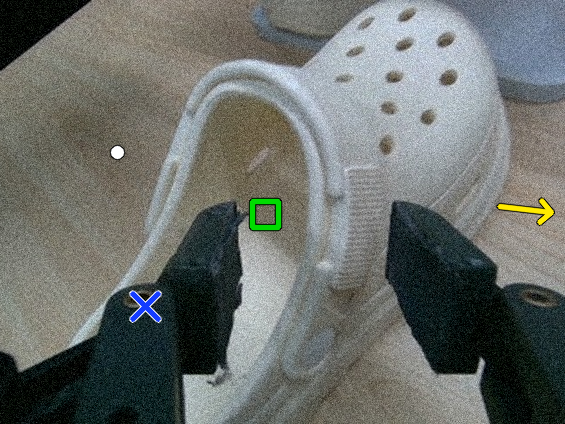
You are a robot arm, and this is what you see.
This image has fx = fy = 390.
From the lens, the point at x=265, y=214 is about 22 cm away.
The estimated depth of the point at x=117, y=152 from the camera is 29 cm.
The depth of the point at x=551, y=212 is 18 cm.
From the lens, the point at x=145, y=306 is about 7 cm away.
